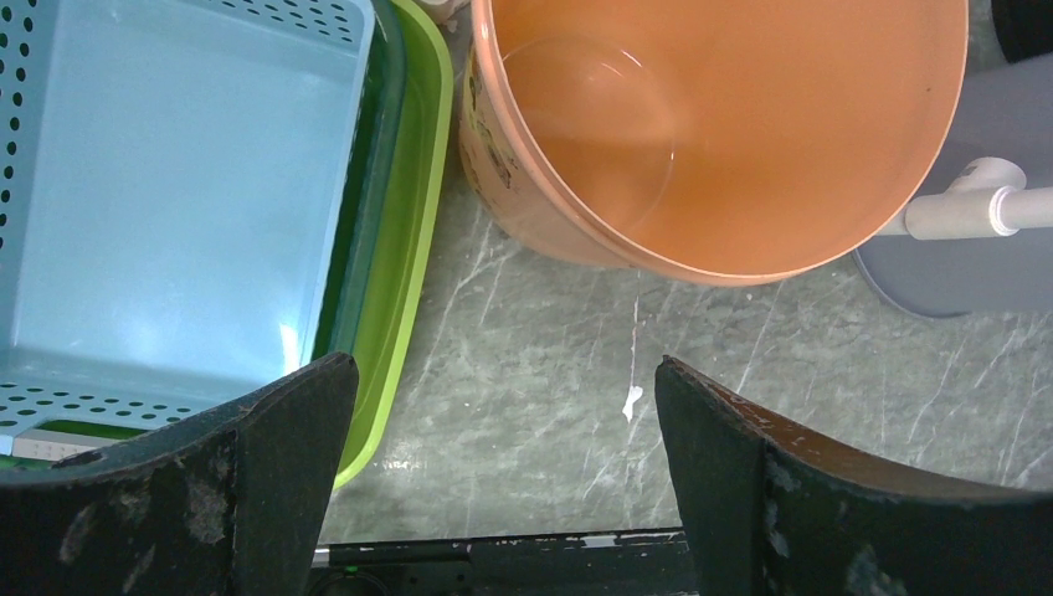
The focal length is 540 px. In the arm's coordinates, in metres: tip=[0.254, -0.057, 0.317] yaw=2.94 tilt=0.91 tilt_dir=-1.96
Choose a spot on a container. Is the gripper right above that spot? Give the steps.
Container: pixel (180, 102)
Spot straight below the gripper: (429, 320)
Error right in the picture: about -0.173 m
Error up in the picture: about 0.148 m
Picture right, in the arm's axes = (cos(yaw), sin(yaw)) = (cos(2.94), sin(2.94)) = (-0.980, 0.200)
Picture up, in the arm's axes = (-sin(yaw), cos(yaw)) = (-0.200, -0.980)
Move = error right * picture right + error up * picture up = -0.173 * (-0.980, 0.200) + 0.148 * (-0.200, -0.980) = (0.140, -0.180) m
New position = tip + move = (0.254, -0.057) + (0.140, -0.180) = (0.394, -0.237) m
Length of the move = sqrt(0.140^2 + (-0.180)^2) = 0.228 m
Lined up (within 0.02 m)? 0.228 >= 0.02, so no
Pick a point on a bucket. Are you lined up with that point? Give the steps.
Bucket: pixel (703, 137)
Spot straight below the gripper: (429, 320)
Error right in the picture: about 0.217 m
Error up in the picture: about 0.155 m
Picture right, in the arm's axes = (cos(yaw), sin(yaw)) = (cos(2.94), sin(2.94)) = (-0.980, 0.200)
Picture up, in the arm's axes = (-sin(yaw), cos(yaw)) = (-0.200, -0.980)
Move = error right * picture right + error up * picture up = 0.217 * (-0.980, 0.200) + 0.155 * (-0.200, -0.980) = (-0.244, -0.109) m
New position = tip + move = (0.254, -0.057) + (-0.244, -0.109) = (0.010, -0.166) m
Length of the move = sqrt((-0.244)^2 + (-0.109)^2) = 0.267 m
Lined up (within 0.02 m)? 0.267 >= 0.02, so no
